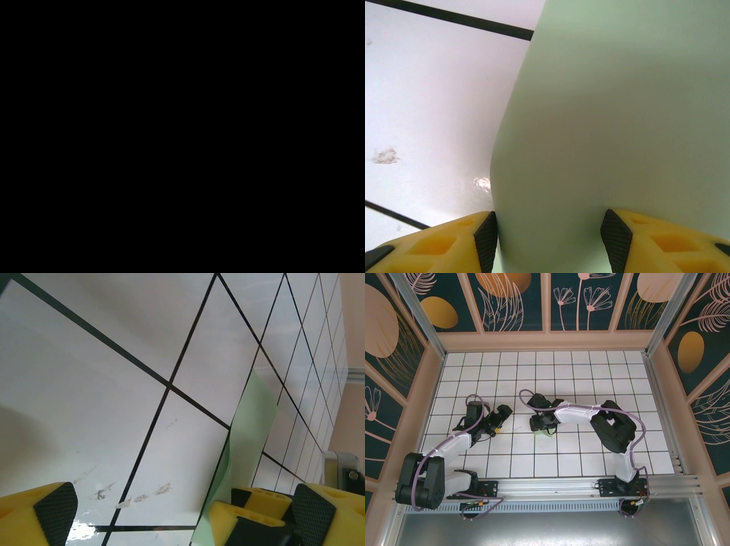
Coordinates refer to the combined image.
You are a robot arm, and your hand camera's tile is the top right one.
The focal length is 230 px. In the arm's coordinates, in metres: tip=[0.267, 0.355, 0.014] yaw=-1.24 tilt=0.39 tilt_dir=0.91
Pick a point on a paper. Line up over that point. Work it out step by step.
Paper: at (616, 113)
Spot straight below the gripper: (552, 221)
Offset right in the picture ≈ 0.025 m
Offset up in the picture ≈ 0.044 m
Picture right, in the arm's axes = (cos(yaw), sin(yaw)) = (cos(-1.24), sin(-1.24)) = (0.325, -0.946)
Picture up, in the arm's axes = (-sin(yaw), cos(yaw)) = (0.946, 0.325)
Move = offset right × picture right + offset up × picture up = 0.025 × (0.325, -0.946) + 0.044 × (0.946, 0.325) = (0.050, -0.009) m
Goal = tip + move = (0.267, 0.355) + (0.050, -0.009) = (0.317, 0.346) m
Distance to move = √(0.050² + (-0.009)²) = 0.051 m
Lined up to begin with (within 0.02 m)? 0.051 ≥ 0.02, so no
